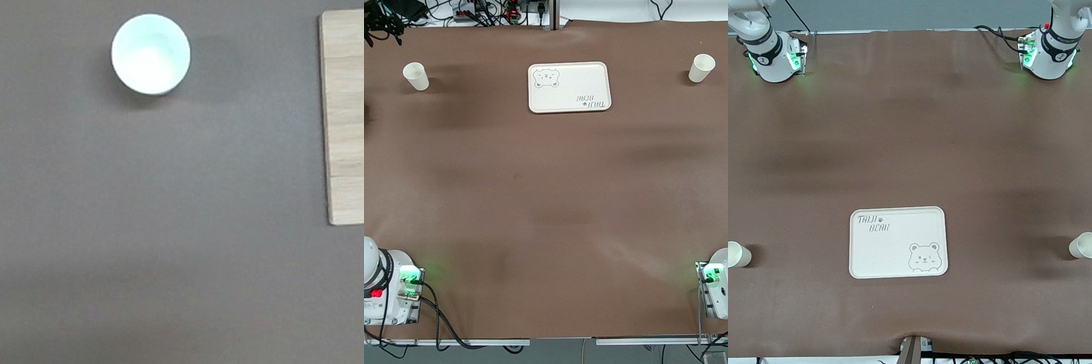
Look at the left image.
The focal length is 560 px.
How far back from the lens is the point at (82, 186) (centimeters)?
About 64.1 cm.
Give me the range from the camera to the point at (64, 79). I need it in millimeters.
About 641 mm.
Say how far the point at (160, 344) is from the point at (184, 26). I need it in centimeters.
About 36.4 cm.
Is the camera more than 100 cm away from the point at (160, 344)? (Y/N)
N.
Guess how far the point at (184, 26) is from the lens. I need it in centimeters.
About 63.9 cm.
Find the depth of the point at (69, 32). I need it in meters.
About 0.642 m.
